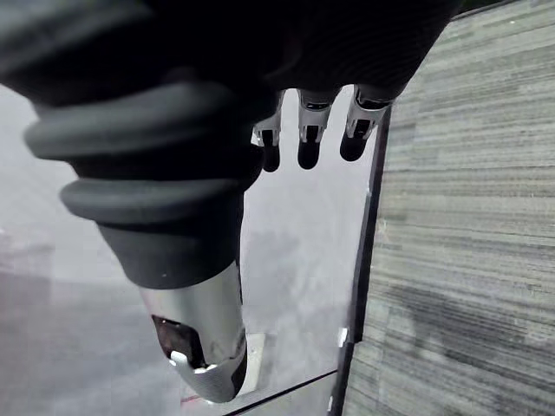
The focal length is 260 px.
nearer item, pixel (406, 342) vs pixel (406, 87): Pixel (406, 342).
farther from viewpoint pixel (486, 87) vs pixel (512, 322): Pixel (486, 87).
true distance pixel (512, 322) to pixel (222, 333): 0.602 m.
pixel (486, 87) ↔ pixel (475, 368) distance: 0.568 m.
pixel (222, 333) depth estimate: 0.066 m.
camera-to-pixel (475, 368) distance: 0.469 m.
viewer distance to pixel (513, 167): 0.499 m.
